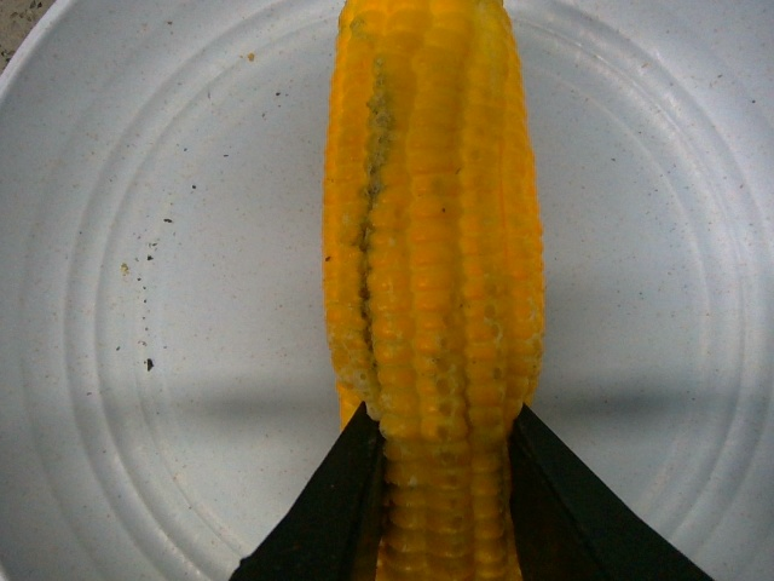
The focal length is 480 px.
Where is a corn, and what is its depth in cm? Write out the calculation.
Position in the image: (435, 292)
Opposite edges: (323, 290), (543, 290)
Span in the image = 543 − 323 = 220 px
Physical span ≈ 3.9 cm
Distance from the camera = focal length × physical span ÷ span in the image = 480 × 3.9 ÷ 220 = 8.5 cm
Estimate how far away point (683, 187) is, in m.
0.126
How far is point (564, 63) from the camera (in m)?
0.123
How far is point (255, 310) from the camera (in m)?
0.129
